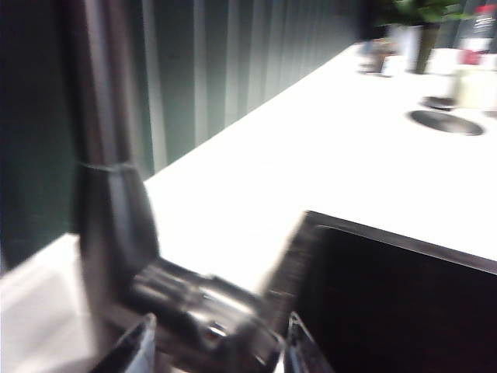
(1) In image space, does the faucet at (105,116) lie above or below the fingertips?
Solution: above
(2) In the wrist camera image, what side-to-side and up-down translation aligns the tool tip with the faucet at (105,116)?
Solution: 48 millimeters to the left, then 38 millimeters up
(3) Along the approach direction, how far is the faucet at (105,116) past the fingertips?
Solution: 65 millimeters
